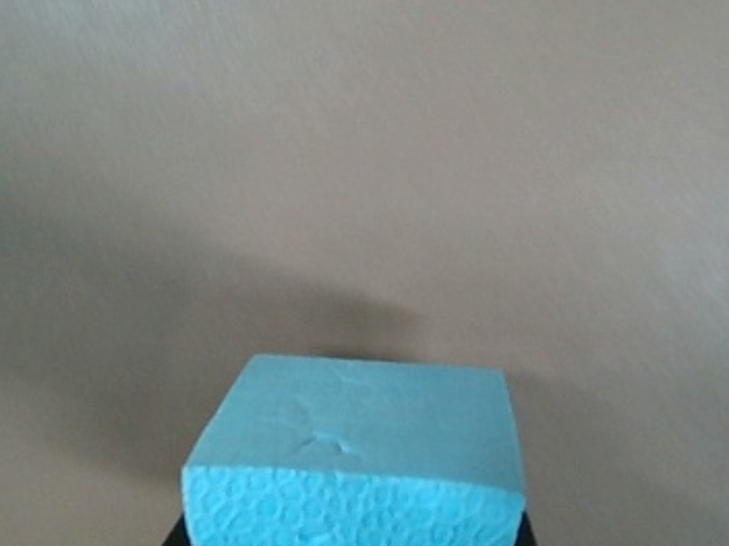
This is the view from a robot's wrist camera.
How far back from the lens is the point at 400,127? 0.218 meters
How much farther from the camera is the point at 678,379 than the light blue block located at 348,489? 0.093 meters
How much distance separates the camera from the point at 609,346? 0.225 meters
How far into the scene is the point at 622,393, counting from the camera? 0.227 meters
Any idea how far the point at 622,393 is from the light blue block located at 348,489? 0.122 meters
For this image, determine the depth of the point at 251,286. 0.228 meters
